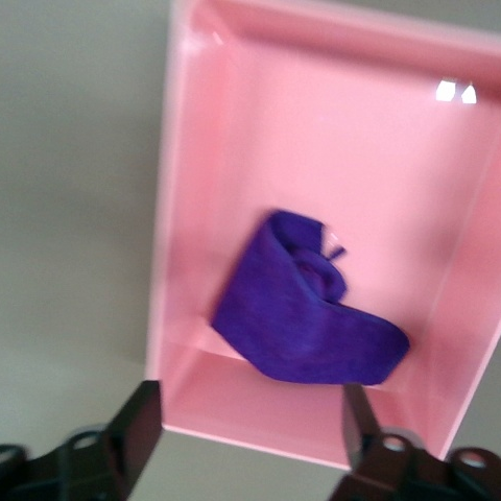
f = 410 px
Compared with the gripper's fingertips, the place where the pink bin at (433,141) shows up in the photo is higher.
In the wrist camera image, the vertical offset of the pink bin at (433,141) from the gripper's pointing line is 13 cm up.
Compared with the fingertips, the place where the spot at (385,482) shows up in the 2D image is lower.
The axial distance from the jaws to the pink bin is 18 cm.
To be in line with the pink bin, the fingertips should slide 14 cm right.
